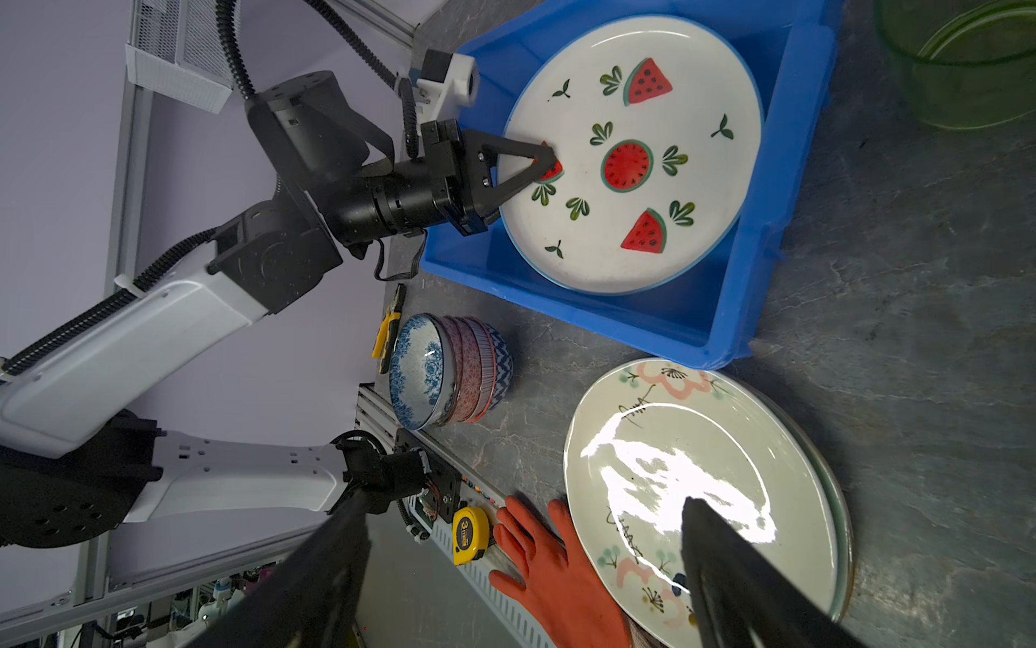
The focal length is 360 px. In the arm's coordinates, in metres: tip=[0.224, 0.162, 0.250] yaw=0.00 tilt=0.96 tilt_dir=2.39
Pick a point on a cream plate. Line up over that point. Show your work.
Cream plate: at (670, 435)
Spot straight below the gripper: (754, 421)
Error right in the picture ≈ -0.063 m
Error up in the picture ≈ -0.018 m
Picture right, in the arm's axes = (cos(yaw), sin(yaw)) = (cos(0.00), sin(0.00)) = (1.000, 0.000)
Picture up, in the arm's axes = (-sin(yaw), cos(yaw)) = (0.000, 1.000)
Move = error right × picture right + error up × picture up = -0.063 × (1.000, 0.000) + (-0.018) × (0.000, 1.000) = (-0.063, -0.018) m
Target = tip + move = (0.224, 0.162) + (-0.063, -0.018) = (0.161, 0.144) m
Length of the move = √((-0.063)² + (-0.018)²) = 0.066 m
Lined up already (within 0.02 m)? 0.066 ≥ 0.02, so no
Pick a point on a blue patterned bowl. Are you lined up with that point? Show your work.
Blue patterned bowl: at (422, 365)
Spot straight below the gripper: (754, 421)
Error right in the picture ≈ -0.336 m
Error up in the picture ≈ 0.034 m
Picture right, in the arm's axes = (cos(yaw), sin(yaw)) = (cos(0.00), sin(0.00)) = (1.000, 0.000)
Picture up, in the arm's axes = (-sin(yaw), cos(yaw)) = (0.000, 1.000)
Move = error right × picture right + error up × picture up = -0.336 × (1.000, 0.000) + 0.034 × (0.000, 1.000) = (-0.336, 0.034) m
Target = tip + move = (0.224, 0.162) + (-0.336, 0.034) = (-0.112, 0.196) m
Length of the move = √((-0.336)² + 0.034²) = 0.338 m
Lined up (within 0.02 m)? 0.338 ≥ 0.02, so no
